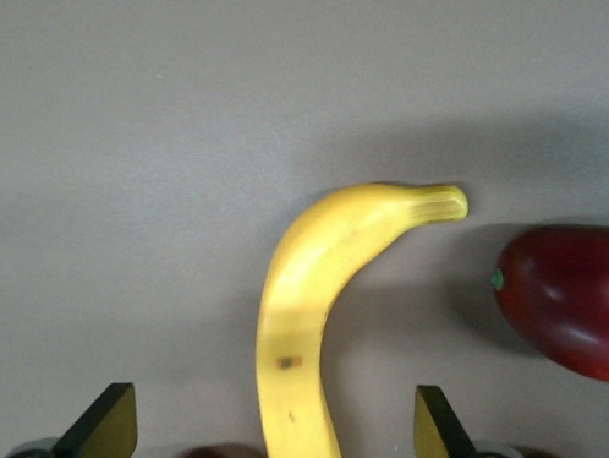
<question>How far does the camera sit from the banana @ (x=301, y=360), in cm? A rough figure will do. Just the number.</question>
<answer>22</answer>
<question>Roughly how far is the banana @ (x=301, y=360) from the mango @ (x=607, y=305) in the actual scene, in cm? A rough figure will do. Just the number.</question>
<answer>13</answer>
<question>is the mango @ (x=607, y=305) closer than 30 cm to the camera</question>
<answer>yes</answer>
